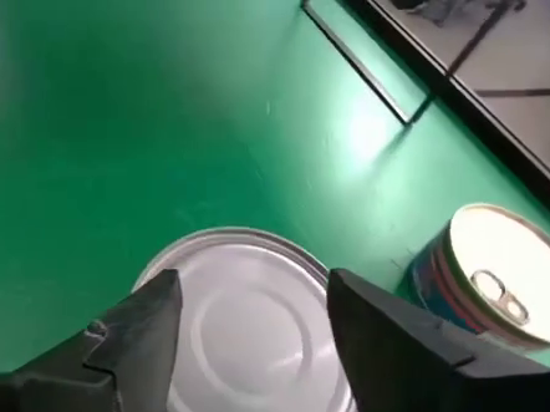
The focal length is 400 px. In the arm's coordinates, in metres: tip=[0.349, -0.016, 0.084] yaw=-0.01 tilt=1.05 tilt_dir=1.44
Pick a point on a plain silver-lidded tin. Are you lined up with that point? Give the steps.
Plain silver-lidded tin: pixel (245, 335)
Going straight down, the gripper lands at: (227, 340)
Gap right in the picture ≈ 0.007 m
Gap up in the picture ≈ 0.003 m
Picture right, in the arm's axes = (cos(yaw), sin(yaw)) = (cos(-0.01), sin(-0.01)) = (1.000, -0.010)
Picture up, in the arm's axes = (-sin(yaw), cos(yaw)) = (0.010, 1.000)
Move = gap right × picture right + gap up × picture up = 0.007 × (1.000, -0.010) + 0.003 × (0.010, 1.000) = (0.007, 0.003) m
Goal = tip + move = (0.349, -0.016) + (0.007, 0.003) = (0.356, -0.013) m
Length of the move = √(0.007² + 0.003²) = 0.008 m
Lined up (within 0.02 m)? 0.008 < 0.02, so yes
